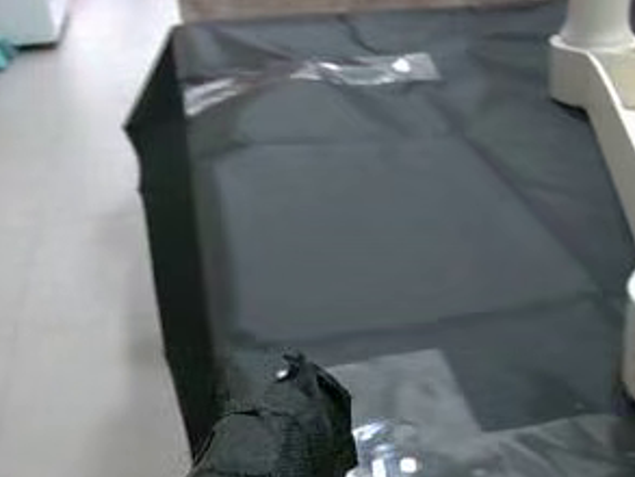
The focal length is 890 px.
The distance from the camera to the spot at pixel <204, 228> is 412 millimeters.
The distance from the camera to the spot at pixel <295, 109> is 544 millimeters.
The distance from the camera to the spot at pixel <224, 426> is 86 millimeters.
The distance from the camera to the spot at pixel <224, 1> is 1134 millimeters.
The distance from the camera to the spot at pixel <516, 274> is 338 millimeters.
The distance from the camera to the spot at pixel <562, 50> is 524 millimeters.
